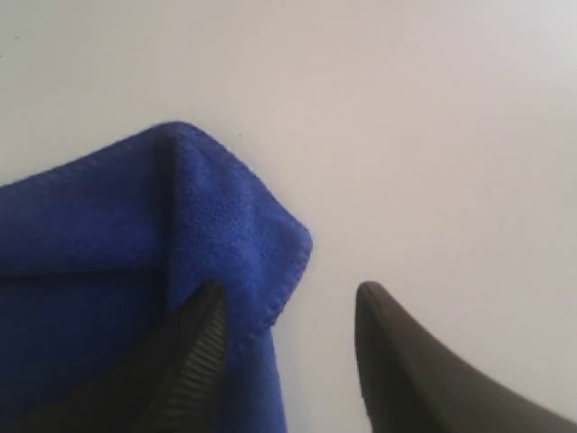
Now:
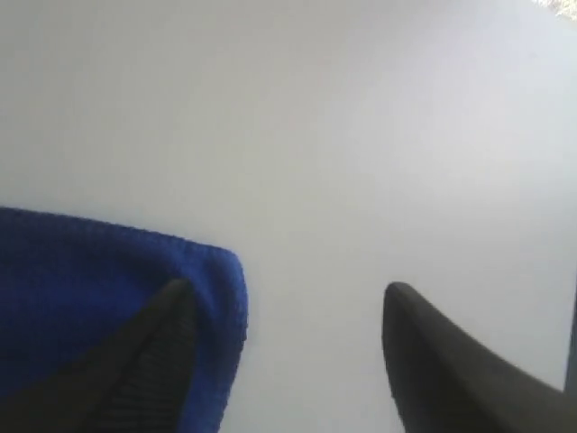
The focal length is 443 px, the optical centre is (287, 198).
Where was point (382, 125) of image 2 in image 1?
out of view
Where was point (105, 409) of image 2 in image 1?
on the gripper
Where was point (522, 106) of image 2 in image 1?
out of view
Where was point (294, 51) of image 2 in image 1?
out of view
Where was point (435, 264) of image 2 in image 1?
out of view
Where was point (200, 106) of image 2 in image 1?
out of view
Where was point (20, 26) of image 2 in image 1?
out of view
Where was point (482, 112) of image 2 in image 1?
out of view
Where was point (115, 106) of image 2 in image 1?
out of view
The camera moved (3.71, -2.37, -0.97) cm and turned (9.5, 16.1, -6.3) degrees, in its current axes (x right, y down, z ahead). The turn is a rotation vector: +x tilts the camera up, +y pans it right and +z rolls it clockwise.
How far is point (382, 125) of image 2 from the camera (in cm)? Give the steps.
Match in image 1: out of view, so can't triangulate
Depth by eye ≈ 22.4 cm
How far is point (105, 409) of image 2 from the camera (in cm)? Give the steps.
Match in image 1: it moves with the camera, so can't triangulate
Depth by eye ≈ 6.5 cm
